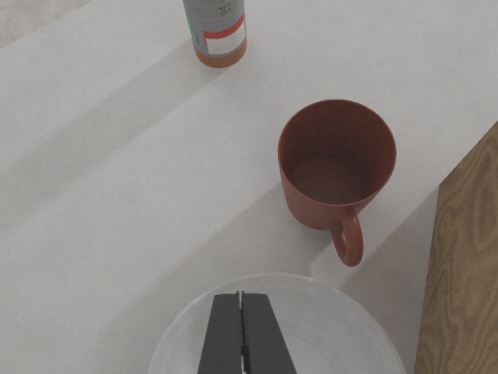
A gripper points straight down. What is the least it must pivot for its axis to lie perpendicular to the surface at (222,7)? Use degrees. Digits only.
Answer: 90
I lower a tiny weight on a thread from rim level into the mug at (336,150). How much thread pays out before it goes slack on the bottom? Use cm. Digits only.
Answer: 7
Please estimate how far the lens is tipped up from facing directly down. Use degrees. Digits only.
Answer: 21
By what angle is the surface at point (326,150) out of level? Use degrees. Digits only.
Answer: 84
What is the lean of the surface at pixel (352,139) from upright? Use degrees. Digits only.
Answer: 5
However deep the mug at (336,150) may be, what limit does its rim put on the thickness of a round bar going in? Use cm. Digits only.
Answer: 7
